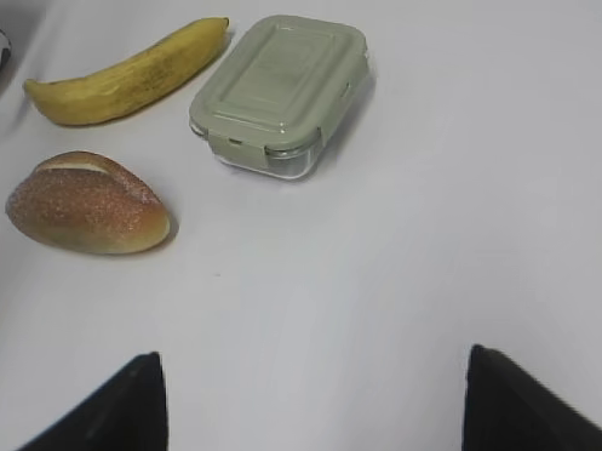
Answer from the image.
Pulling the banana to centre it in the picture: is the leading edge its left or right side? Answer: right
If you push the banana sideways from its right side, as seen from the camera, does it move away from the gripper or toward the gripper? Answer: away from the gripper
